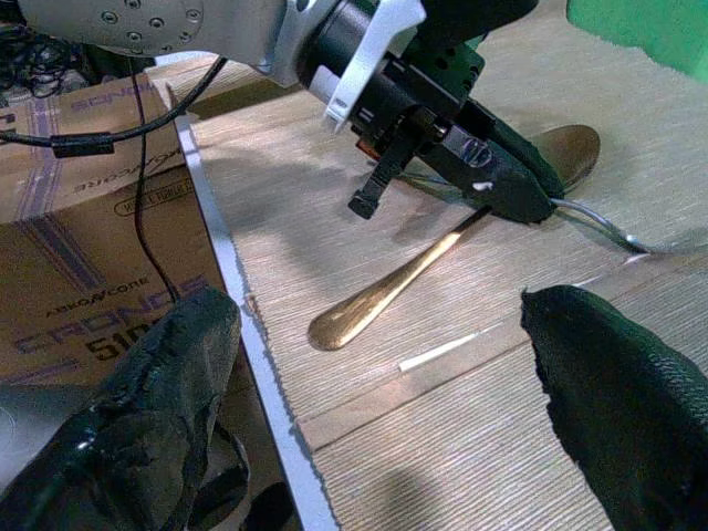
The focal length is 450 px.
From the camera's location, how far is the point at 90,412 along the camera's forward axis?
6.1 centimetres

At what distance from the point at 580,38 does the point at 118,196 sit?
0.54 meters

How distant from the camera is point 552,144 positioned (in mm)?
243

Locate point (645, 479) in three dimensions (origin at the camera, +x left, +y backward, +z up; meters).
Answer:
(-0.042, -0.064, -0.031)

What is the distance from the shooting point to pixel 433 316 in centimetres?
20.2

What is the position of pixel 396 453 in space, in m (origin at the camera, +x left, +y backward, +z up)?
(-0.016, -0.165, -0.071)

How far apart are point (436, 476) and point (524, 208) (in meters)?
0.14

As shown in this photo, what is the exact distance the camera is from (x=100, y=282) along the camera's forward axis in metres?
0.66

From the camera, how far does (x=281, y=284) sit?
0.722 feet

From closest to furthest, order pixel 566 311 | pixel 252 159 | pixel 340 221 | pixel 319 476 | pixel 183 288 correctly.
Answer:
1. pixel 566 311
2. pixel 319 476
3. pixel 340 221
4. pixel 252 159
5. pixel 183 288

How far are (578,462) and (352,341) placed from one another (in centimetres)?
12.2

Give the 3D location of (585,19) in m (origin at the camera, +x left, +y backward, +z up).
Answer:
(-0.197, -0.378, 0.206)

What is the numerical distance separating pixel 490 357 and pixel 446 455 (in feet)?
0.15

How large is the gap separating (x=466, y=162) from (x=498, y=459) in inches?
5.12

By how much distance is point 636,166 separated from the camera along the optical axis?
0.26m

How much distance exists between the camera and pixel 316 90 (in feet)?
0.67

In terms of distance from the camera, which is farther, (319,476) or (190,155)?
(190,155)

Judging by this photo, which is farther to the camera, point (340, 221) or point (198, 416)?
point (340, 221)

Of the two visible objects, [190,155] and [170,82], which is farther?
[170,82]

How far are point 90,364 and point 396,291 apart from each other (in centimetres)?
77.3

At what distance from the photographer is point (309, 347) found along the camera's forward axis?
19.6 centimetres

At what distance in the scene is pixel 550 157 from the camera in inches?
9.35

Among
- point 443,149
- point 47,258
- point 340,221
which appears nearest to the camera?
point 443,149
